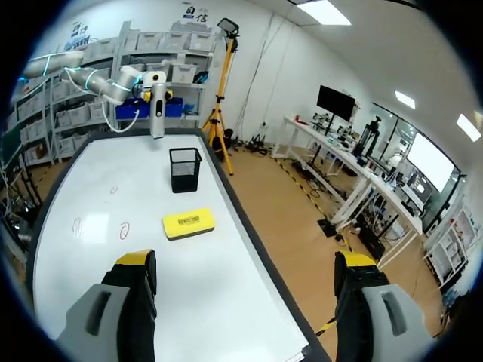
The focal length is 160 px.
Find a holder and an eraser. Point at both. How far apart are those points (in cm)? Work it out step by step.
Holder: at (185, 170), depth ~ 36.9 cm
Eraser: at (188, 223), depth ~ 30.4 cm
Gap across the image ~ 11.9 cm
Depth gap = 36.9 - 30.4 = 6.5 cm
Distance = sqrt(gap across the image**2 + depth gap**2) = sqrt(11.9**2 + 6.5**2) = 13.6 cm
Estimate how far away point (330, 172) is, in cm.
294.0
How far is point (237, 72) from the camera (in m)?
2.01
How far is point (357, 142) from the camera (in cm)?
300.7
